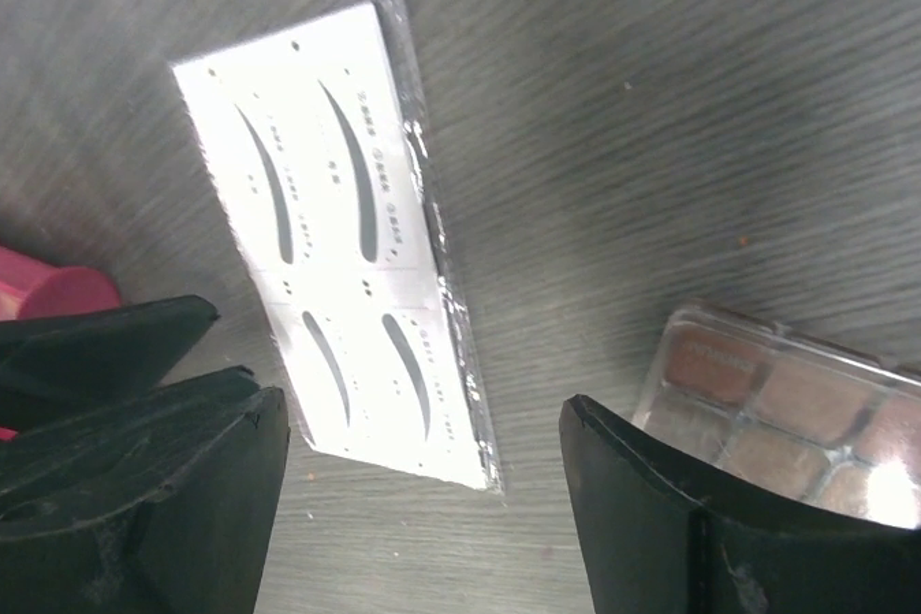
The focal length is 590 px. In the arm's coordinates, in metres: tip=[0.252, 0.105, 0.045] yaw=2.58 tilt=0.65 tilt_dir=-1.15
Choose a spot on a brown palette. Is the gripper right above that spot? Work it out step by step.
Brown palette: pixel (886, 445)
Spot straight below the gripper: (487, 346)
Gap right in the picture ≈ 0.098 m
Gap up in the picture ≈ 0.005 m (as if seen from straight overhead; perspective puts the point's pixel below the landing spot)
Picture right, in the arm's axes = (cos(yaw), sin(yaw)) = (cos(2.58), sin(2.58)) = (-0.846, 0.533)
Picture up, in the arm's axes = (-sin(yaw), cos(yaw)) = (-0.533, -0.846)
Move = gap right * picture right + gap up * picture up = 0.098 * (-0.846, 0.533) + 0.005 * (-0.533, -0.846) = (-0.086, 0.048) m
Goal = tip + move = (0.252, 0.105) + (-0.086, 0.048) = (0.166, 0.153) m
Length of the move = sqrt((-0.086)^2 + 0.048^2) = 0.098 m
Lined up (within 0.02 m)? 0.098 >= 0.02, so no
